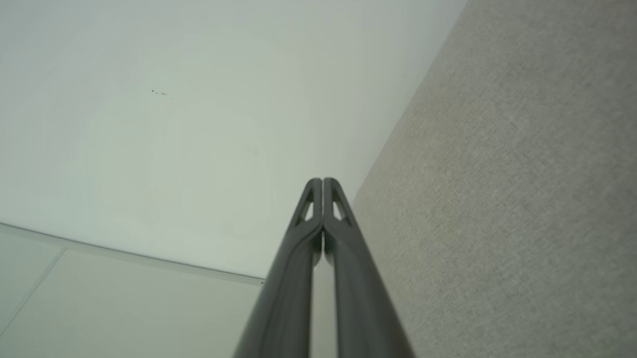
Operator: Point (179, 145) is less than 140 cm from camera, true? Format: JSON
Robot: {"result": true}
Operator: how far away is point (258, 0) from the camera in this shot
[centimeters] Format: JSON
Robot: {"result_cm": 50.3}
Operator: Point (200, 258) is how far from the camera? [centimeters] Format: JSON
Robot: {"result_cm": 102.5}
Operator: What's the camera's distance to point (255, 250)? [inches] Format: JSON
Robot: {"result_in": 38.7}
